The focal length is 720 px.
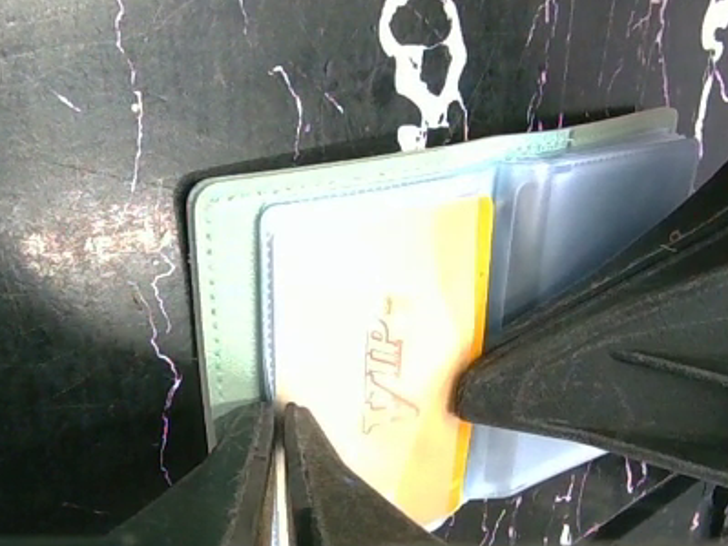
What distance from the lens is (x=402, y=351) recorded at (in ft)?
0.524

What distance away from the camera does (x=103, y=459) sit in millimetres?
127

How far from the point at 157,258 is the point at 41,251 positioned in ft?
0.069

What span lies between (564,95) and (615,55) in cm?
2.3

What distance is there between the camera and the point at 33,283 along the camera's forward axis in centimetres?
11.2

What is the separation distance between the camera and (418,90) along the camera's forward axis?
0.159m

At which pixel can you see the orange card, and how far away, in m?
[418,346], 0.163 m

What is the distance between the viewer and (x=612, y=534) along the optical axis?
0.301 metres

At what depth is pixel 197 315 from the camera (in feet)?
0.431

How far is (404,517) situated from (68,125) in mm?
78

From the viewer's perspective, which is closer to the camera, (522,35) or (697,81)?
(522,35)

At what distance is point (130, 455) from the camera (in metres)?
0.131

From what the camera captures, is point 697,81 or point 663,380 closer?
point 663,380

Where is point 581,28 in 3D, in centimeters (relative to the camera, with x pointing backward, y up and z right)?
(-19.2, 6.1, 5.4)

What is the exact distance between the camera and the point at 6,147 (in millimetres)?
104

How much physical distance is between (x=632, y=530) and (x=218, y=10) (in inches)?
11.12

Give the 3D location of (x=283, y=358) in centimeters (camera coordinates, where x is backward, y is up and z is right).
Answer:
(-14.1, -1.7, -1.6)
